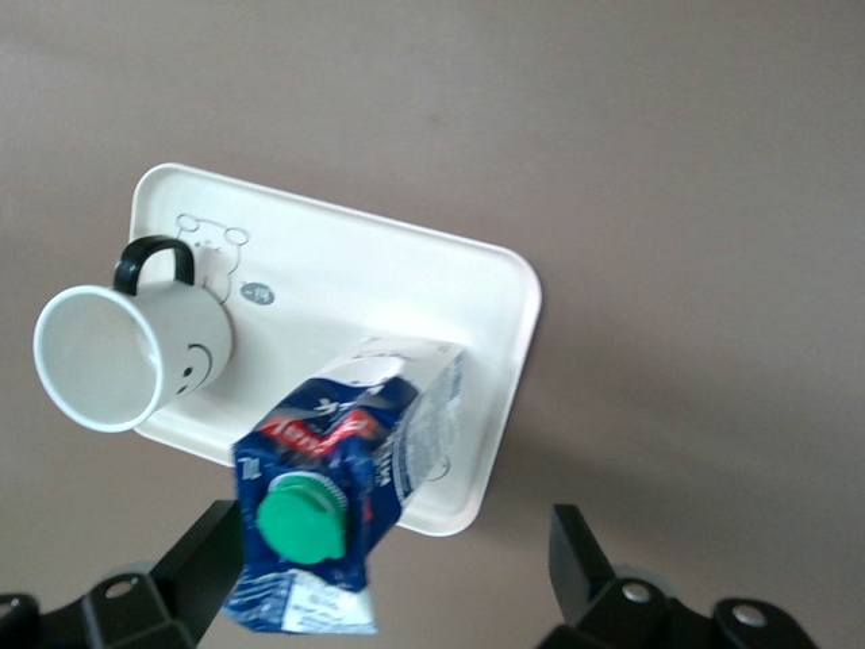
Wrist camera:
Q1. Test item: indicate whether the green cap is located left or right of the gripper.
A1. left

Q2. Does the cup lie closer than 10cm to the tips of the claw?
A2. Nope.

